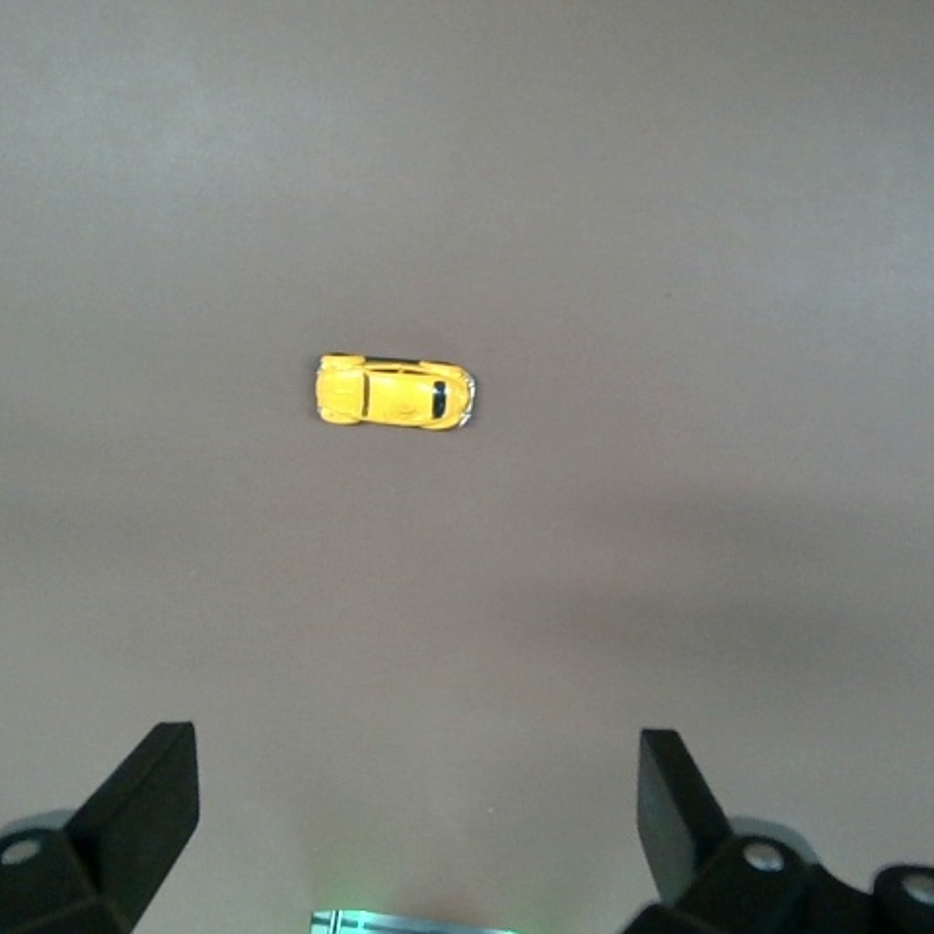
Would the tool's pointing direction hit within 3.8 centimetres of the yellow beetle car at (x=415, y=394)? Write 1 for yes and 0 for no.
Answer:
0
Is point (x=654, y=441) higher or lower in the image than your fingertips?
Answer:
higher
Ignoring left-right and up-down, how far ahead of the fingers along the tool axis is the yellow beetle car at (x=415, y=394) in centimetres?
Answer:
35.0
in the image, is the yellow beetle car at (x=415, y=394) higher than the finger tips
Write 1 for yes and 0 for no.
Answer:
1
